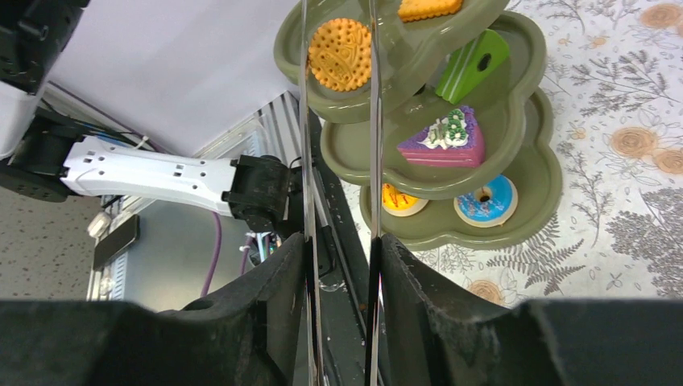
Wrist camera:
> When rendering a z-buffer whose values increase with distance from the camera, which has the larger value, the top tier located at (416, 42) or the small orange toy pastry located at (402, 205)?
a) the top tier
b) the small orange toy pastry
b)
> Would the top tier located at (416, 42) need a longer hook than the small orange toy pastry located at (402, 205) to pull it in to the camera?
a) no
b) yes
a)
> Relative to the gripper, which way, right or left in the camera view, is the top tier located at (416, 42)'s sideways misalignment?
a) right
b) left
a)
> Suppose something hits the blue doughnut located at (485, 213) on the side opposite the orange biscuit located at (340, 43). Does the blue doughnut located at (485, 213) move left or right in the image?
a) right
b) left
b)
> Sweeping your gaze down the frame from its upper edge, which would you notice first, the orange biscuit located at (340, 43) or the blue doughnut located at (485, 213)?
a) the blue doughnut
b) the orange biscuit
b)
